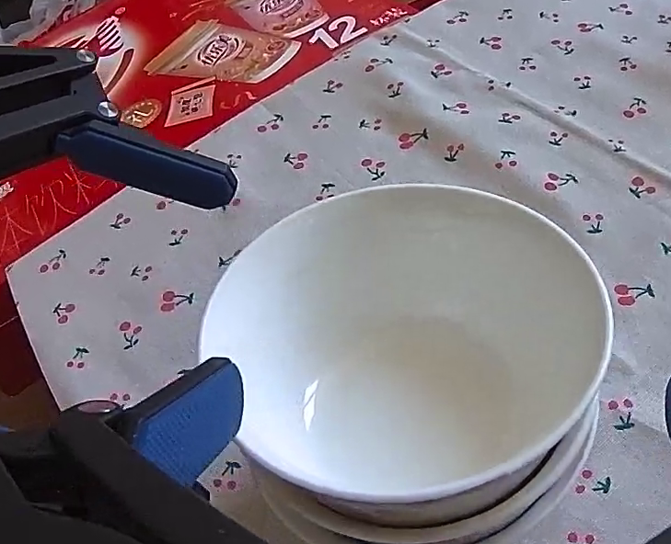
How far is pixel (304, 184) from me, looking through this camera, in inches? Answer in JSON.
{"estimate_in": 14.3}
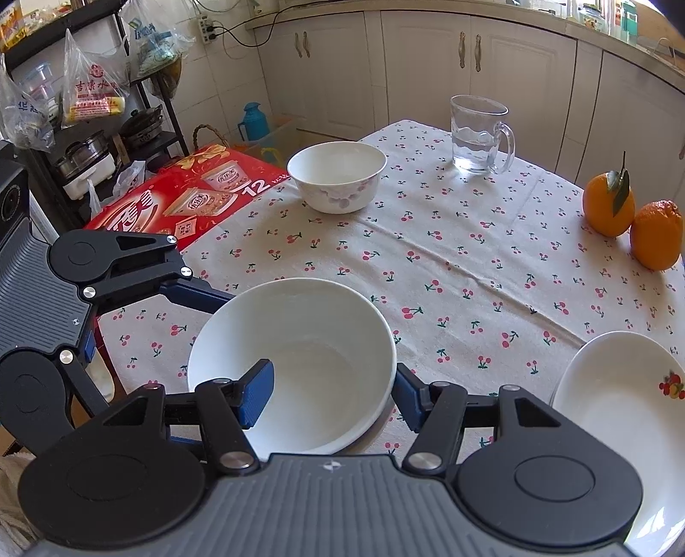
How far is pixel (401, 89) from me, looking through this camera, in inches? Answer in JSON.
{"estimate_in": 42.8}
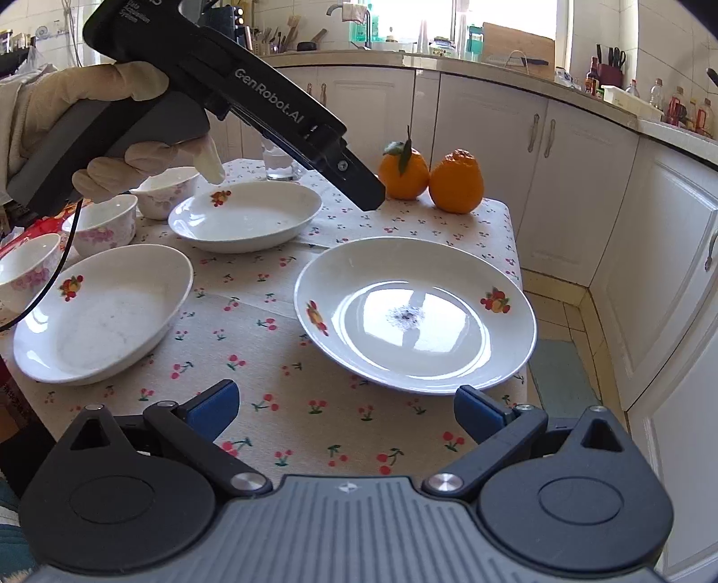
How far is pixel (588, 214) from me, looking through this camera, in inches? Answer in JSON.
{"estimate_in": 37.8}
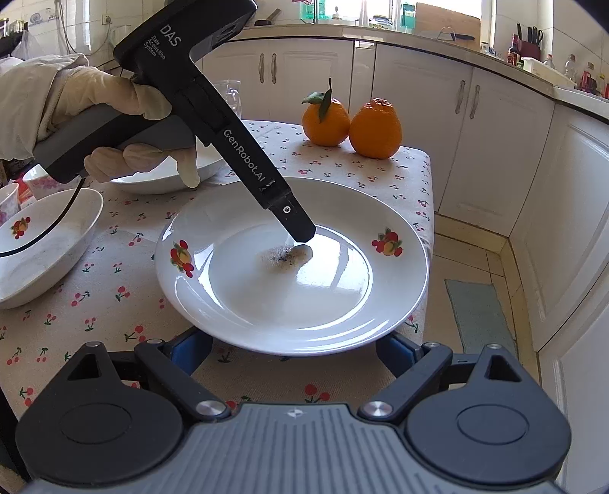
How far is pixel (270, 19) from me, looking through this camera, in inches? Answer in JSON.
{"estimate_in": 47.9}
